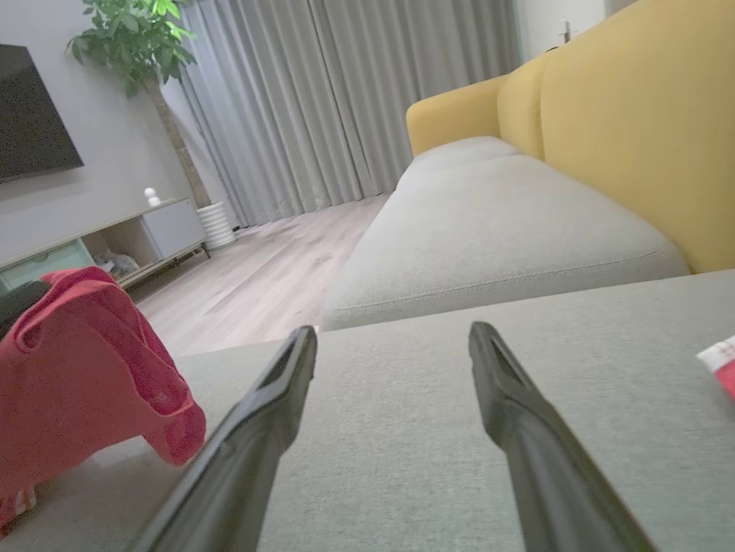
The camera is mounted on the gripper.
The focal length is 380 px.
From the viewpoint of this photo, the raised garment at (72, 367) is nineteen centimetres away.
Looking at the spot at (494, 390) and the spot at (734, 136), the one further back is the spot at (734, 136).
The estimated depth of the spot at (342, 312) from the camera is fifty-nine centimetres.
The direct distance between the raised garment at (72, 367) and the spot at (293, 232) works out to two hundred ninety-six centimetres.
